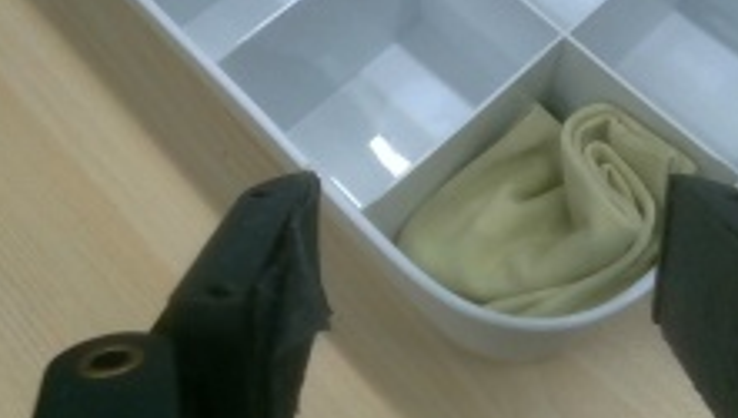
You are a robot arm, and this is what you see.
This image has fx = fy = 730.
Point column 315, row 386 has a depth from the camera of 0.23 m.
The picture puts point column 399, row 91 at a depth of 0.25 m.
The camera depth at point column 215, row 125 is 0.26 m.
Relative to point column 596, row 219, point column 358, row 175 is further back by 0.07 m.
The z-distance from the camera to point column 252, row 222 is 0.09 m.
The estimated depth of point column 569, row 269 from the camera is 0.18 m.
